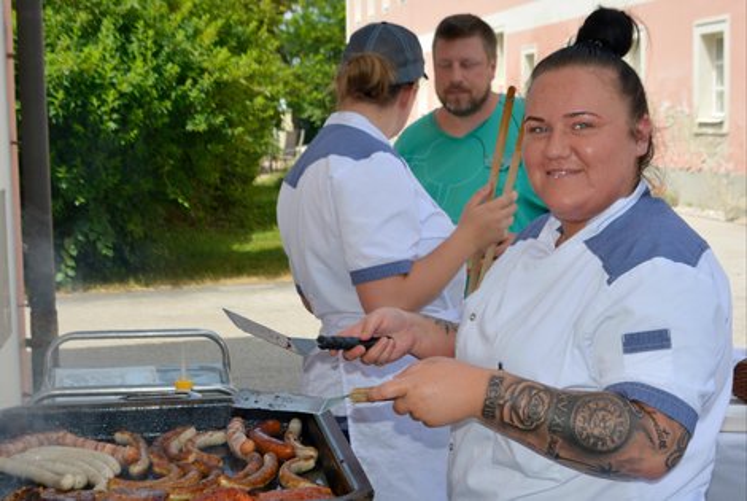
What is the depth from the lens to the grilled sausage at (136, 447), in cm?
267.2
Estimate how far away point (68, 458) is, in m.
2.559
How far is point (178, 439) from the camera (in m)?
2.719
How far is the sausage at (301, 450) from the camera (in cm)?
268.9
